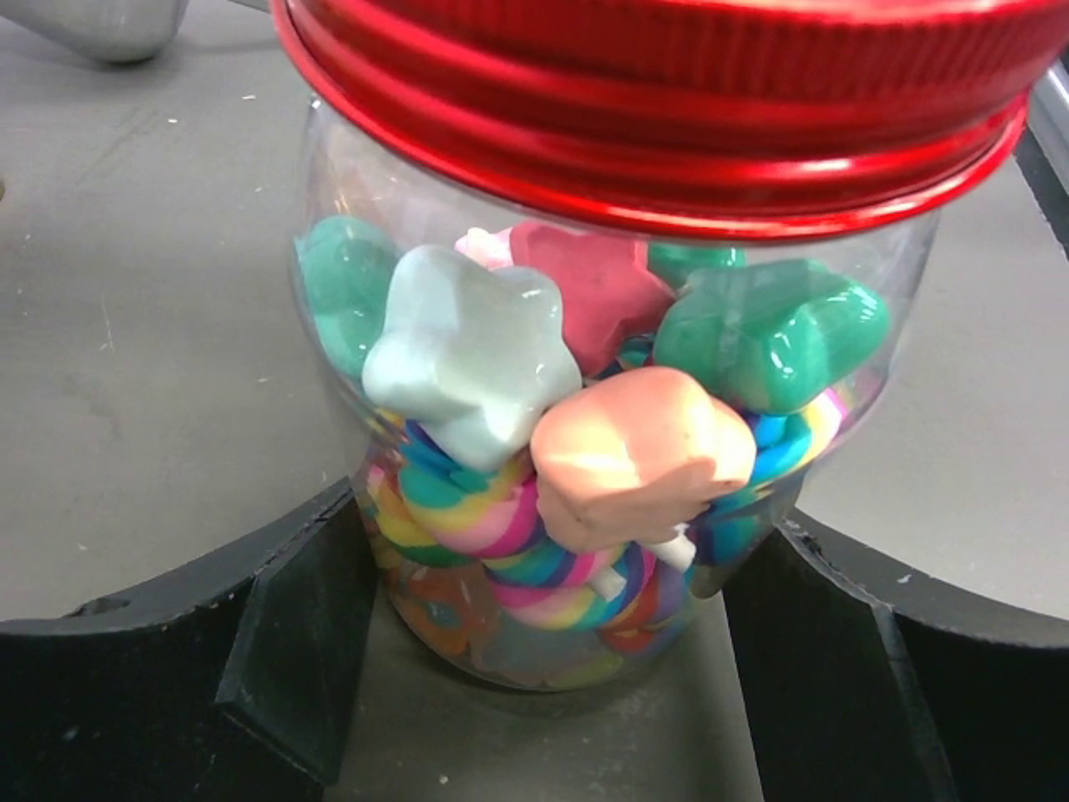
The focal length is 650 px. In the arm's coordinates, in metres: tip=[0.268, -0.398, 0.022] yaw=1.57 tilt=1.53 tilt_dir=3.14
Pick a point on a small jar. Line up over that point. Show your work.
Small jar: at (613, 293)
Going straight down, the gripper lands at: (544, 506)
Offset right in the image ≈ 0.001 m
Offset up in the image ≈ -0.028 m, after correcting for the viewing angle (in raw pixels, the point is above the landing spot)
Image right, in the arm's axes = (cos(yaw), sin(yaw)) = (cos(1.57), sin(1.57)) = (0.001, 1.000)
Image up, in the arm's axes = (-sin(yaw), cos(yaw)) = (-1.000, 0.001)
Move = offset right × image right + offset up × image up = 0.001 × (0.001, 1.000) + (-0.028) × (-1.000, 0.001) = (0.028, 0.001) m
New position = tip + move = (0.268, -0.398) + (0.028, 0.001) = (0.296, -0.397) m
Length of the move = √(0.028² + 0.001²) = 0.028 m
Lined up before moving (within 0.02 m)? 0.028 ≥ 0.02, so no
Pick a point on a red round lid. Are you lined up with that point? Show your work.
Red round lid: at (670, 117)
Going straight down, the gripper lands at: (544, 506)
Offset right in the image ≈ 0.003 m
Offset up in the image ≈ -0.030 m, after correcting for the viewing angle (in raw pixels, the point is above the landing spot)
Image right, in the arm's axes = (cos(yaw), sin(yaw)) = (cos(1.57), sin(1.57)) = (0.001, 1.000)
Image up, in the arm's axes = (-sin(yaw), cos(yaw)) = (-1.000, 0.001)
Move = offset right × image right + offset up × image up = 0.003 × (0.001, 1.000) + (-0.030) × (-1.000, 0.001) = (0.030, 0.003) m
New position = tip + move = (0.268, -0.398) + (0.030, 0.003) = (0.298, -0.395) m
Length of the move = √(0.030² + 0.003²) = 0.030 m
Lined up (within 0.02 m)? 0.030 ≥ 0.02, so no
